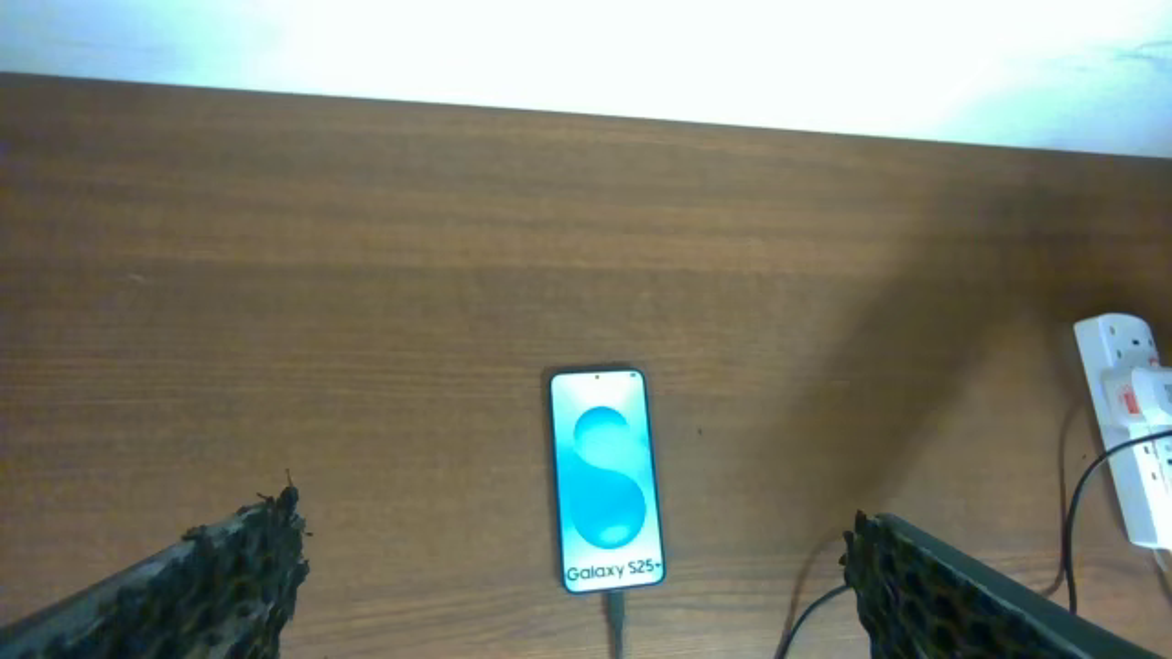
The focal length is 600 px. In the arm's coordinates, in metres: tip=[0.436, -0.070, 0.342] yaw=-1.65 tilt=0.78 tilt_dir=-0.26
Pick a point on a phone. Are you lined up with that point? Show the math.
Phone: at (599, 418)
Spot straight below the gripper: (495, 524)
Gap right in the picture ≈ 0.074 m
Gap up in the picture ≈ 0.078 m
Picture right, in the arm's axes = (cos(yaw), sin(yaw)) = (cos(-1.65), sin(-1.65)) = (-0.079, -0.997)
Picture up, in the arm's axes = (-sin(yaw), cos(yaw)) = (0.997, -0.079)
Move = gap right × picture right + gap up × picture up = 0.074 × (-0.079, -0.997) + 0.078 × (0.997, -0.079) = (0.072, -0.080) m
Target = tip + move = (0.436, -0.070) + (0.072, -0.080) = (0.508, -0.150) m
Distance to move = √(0.072² + (-0.080)²) = 0.108 m
Lined up (within 0.02 m)? 0.108 ≥ 0.02, so no
